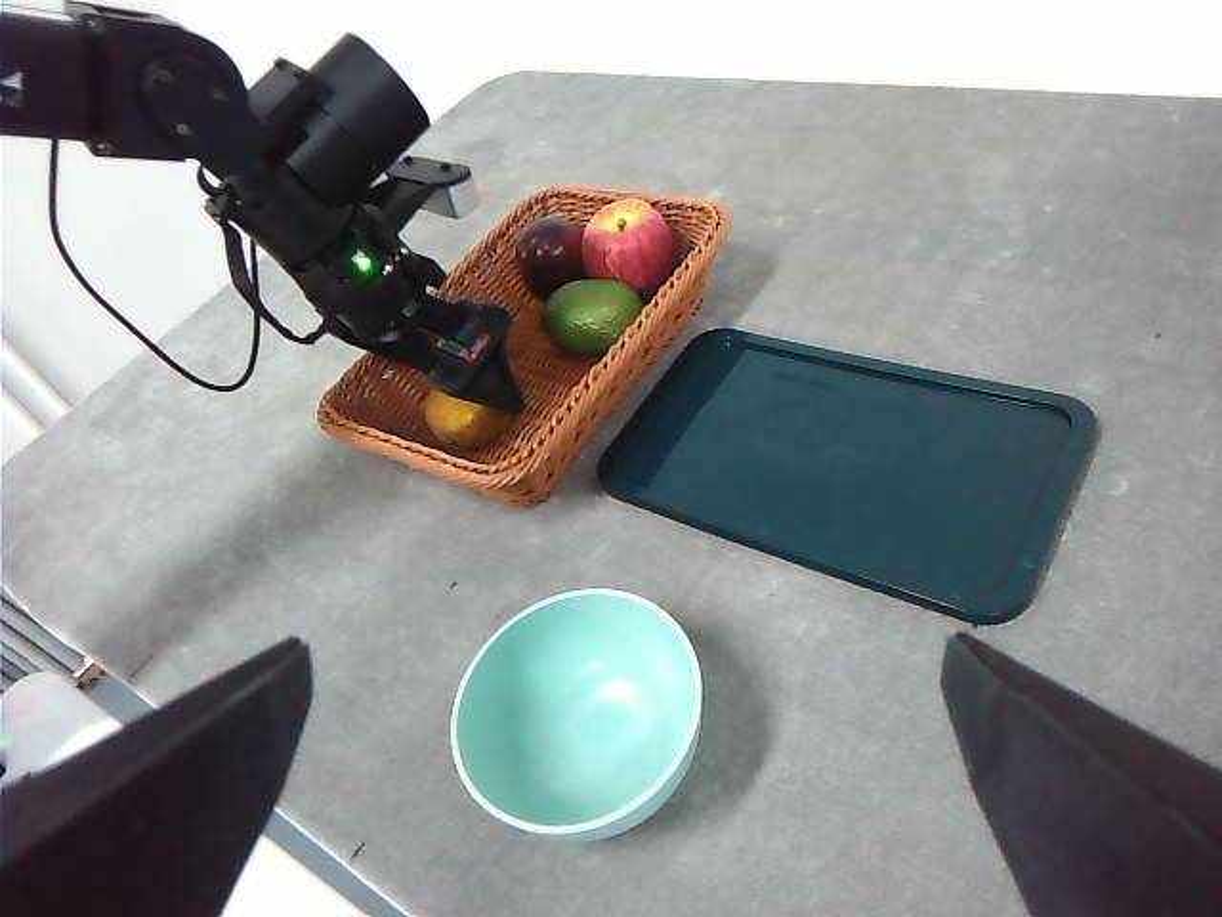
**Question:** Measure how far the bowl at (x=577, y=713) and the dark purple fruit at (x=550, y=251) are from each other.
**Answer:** I'd say 34.9 cm.

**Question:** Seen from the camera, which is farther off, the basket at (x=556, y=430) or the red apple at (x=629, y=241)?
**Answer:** The red apple is further away.

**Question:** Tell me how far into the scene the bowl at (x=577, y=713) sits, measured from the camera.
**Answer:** It's about 44.6 cm away.

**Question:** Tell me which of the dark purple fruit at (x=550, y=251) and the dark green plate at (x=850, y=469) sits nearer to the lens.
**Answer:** The nearer one is the dark green plate.

